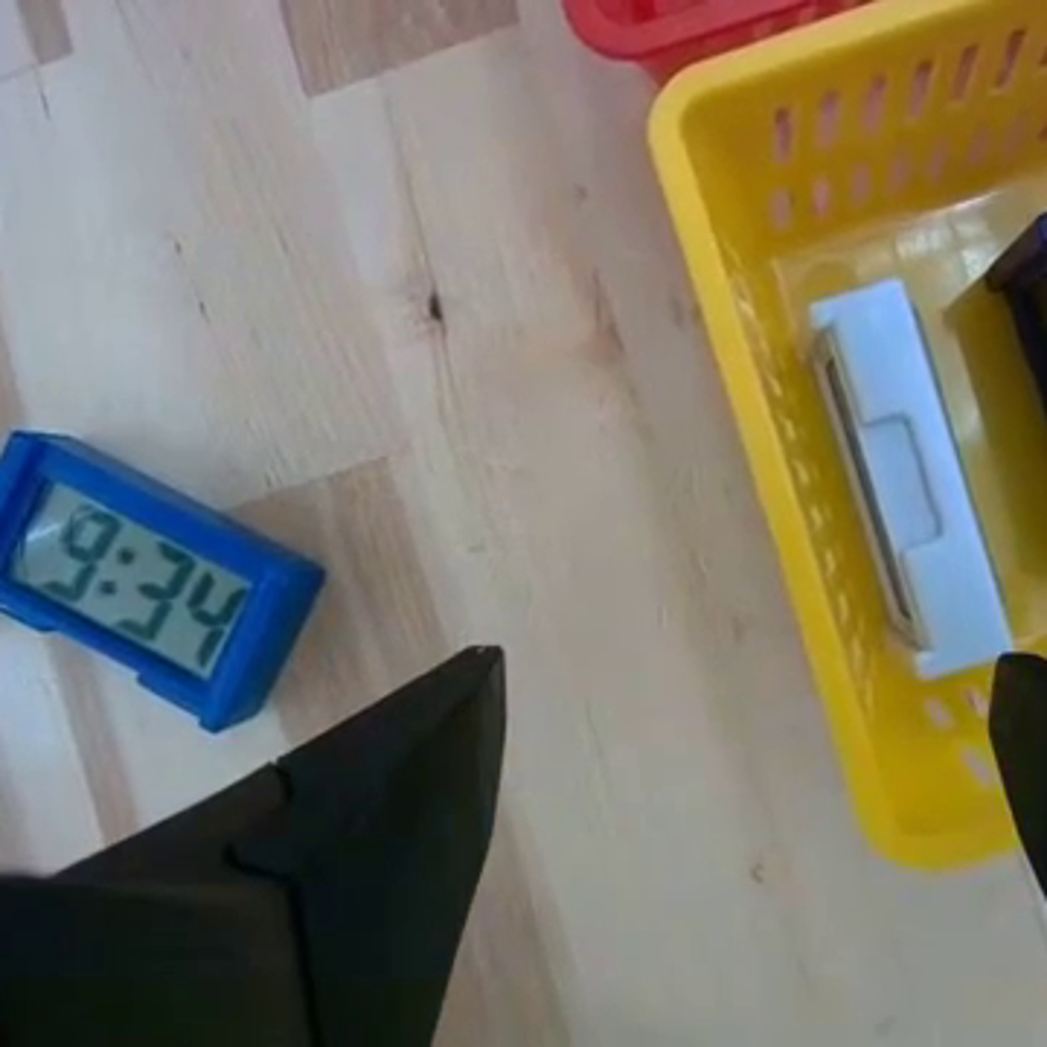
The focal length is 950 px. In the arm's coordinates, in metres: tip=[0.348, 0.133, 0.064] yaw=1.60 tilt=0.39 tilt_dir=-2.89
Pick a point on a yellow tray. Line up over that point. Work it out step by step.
Yellow tray: at (897, 801)
Where the gripper would land: (756, 632)
Offset right in the image ≈ 0.018 m
Offset up in the image ≈ -0.019 m
Image right, in the arm's axes = (cos(yaw), sin(yaw)) = (cos(1.60), sin(1.60)) = (-0.029, 1.000)
Image up, in the arm's axes = (-sin(yaw), cos(yaw)) = (-1.000, -0.029)
Move = offset right × image right + offset up × image up = 0.018 × (-0.029, 1.000) + (-0.019) × (-1.000, -0.029) = (0.018, 0.019) m
New position = tip + move = (0.348, 0.133) + (0.018, 0.019) = (0.366, 0.152) m
Length of the move = √(0.018² + 0.019²) = 0.026 m
Lined up before moving (within 0.02 m)? 0.026 ≥ 0.02, so no
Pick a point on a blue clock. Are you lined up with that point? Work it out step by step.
Blue clock: at (135, 609)
Where the gripper would land: (756, 632)
Offset right in the image ≈ -0.120 m
Offset up in the image ≈ 0.004 m
Image right, in the arm's axes = (cos(yaw), sin(yaw)) = (cos(1.60), sin(1.60)) = (-0.029, 1.000)
Image up, in the arm's axes = (-sin(yaw), cos(yaw)) = (-1.000, -0.029)
Move = offset right × image right + offset up × image up = -0.120 × (-0.029, 1.000) + 0.004 × (-1.000, -0.029) = (-0.001, -0.120) m
New position = tip + move = (0.348, 0.133) + (-0.001, -0.120) = (0.347, 0.013) m
Length of the move = √((-0.001)² + (-0.120)²) = 0.120 m
Lined up (within 0.02 m)? 0.120 ≥ 0.02, so no
